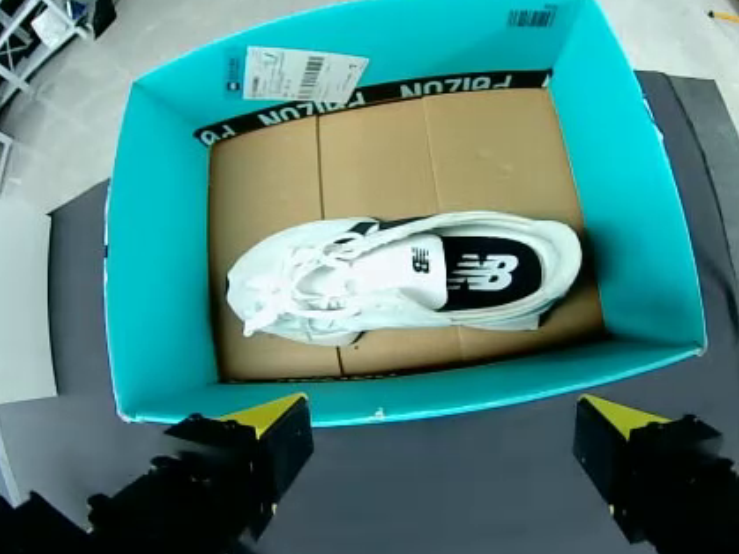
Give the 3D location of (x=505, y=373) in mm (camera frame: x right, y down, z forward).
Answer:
(96, 71, 248)

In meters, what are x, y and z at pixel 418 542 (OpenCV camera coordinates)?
(0.036, 0.276, 0.312)

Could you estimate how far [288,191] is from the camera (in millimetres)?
374

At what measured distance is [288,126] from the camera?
15.04 inches

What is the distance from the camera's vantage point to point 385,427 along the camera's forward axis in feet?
1.092

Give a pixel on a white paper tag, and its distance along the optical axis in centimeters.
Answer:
(291, 73), 29.7 centimeters

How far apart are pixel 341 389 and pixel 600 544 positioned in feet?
1.103

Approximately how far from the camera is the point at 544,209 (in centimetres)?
32.1

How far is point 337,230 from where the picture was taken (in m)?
0.306

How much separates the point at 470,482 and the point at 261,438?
12.00 inches

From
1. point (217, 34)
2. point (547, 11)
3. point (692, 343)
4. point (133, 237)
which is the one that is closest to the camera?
point (692, 343)

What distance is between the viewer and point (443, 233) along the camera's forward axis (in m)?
0.273

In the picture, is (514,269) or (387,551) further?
(387,551)

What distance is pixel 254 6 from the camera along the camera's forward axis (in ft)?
4.768

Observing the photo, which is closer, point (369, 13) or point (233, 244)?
point (369, 13)

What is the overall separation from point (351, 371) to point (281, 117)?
271 mm

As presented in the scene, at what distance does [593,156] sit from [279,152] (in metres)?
0.314

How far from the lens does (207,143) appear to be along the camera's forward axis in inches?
15.38
